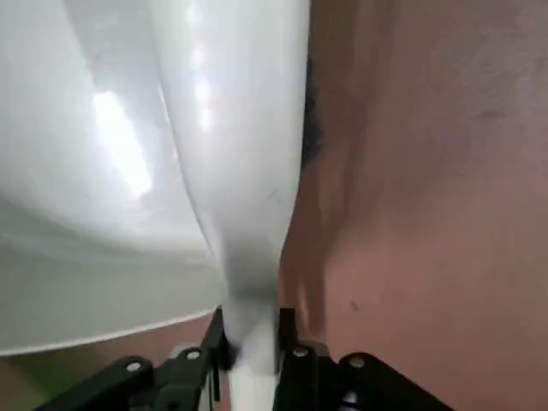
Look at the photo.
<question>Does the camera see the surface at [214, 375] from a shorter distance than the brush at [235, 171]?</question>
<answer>No.</answer>
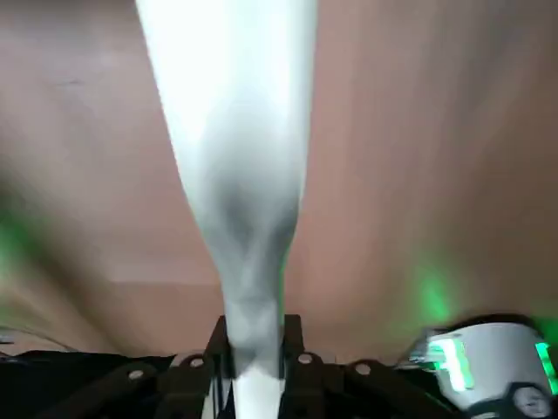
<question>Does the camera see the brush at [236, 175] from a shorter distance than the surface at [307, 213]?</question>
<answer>Yes.</answer>
